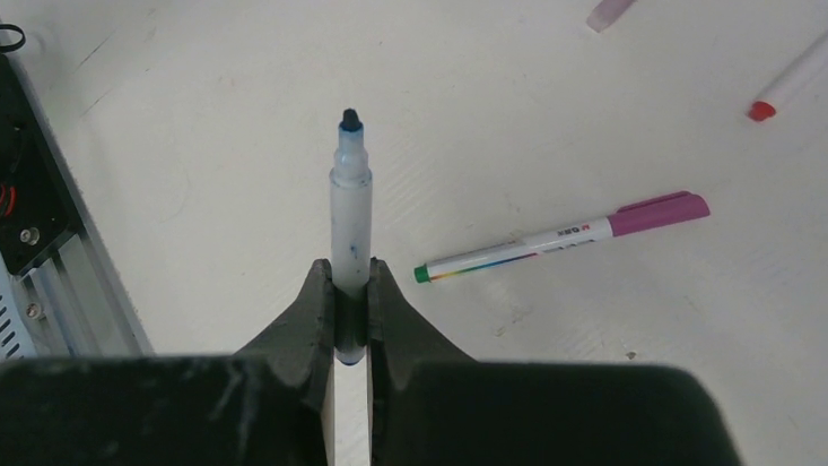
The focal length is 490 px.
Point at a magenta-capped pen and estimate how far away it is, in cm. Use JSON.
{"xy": [676, 208], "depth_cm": 22.6}
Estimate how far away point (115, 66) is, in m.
0.373
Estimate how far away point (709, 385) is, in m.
0.217
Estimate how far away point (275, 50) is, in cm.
32.6
